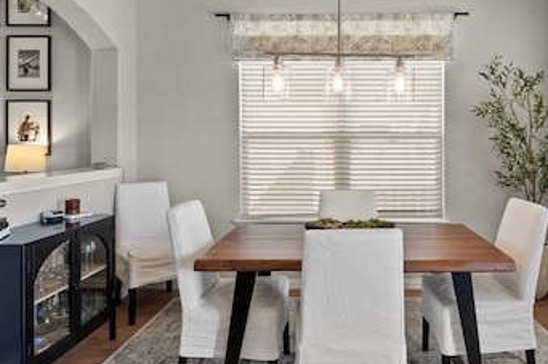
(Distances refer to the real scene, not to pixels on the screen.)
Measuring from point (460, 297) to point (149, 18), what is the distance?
3473 millimetres

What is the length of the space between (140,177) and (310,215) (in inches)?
59.6

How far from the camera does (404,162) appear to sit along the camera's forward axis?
167 inches

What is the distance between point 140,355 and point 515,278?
7.25ft

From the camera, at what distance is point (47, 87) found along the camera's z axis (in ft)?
13.8

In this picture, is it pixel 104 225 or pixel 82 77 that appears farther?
pixel 82 77

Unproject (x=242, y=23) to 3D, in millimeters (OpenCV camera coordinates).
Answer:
(-246, -1326, 4233)

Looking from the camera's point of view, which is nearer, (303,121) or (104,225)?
(104,225)

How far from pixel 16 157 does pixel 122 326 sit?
4.70 feet

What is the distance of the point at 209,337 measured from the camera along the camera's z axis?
243 cm

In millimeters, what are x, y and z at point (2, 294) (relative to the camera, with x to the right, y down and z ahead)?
(-1256, 523, 2499)

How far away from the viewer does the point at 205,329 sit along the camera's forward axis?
7.97 feet

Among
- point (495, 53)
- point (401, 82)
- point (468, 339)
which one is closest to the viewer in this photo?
point (468, 339)

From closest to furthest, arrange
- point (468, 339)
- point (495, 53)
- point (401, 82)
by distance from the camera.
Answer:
point (468, 339) < point (401, 82) < point (495, 53)

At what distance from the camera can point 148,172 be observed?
449 cm

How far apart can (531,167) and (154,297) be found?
3228 millimetres

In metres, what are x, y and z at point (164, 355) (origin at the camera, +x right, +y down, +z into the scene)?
(-0.64, 1.04, 3.11)

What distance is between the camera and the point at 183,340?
2447 mm

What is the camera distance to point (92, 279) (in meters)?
3.21

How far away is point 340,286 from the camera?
6.34 feet

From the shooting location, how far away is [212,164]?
4422 millimetres

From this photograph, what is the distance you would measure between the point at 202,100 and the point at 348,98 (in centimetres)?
125

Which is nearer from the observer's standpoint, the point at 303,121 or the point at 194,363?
the point at 194,363
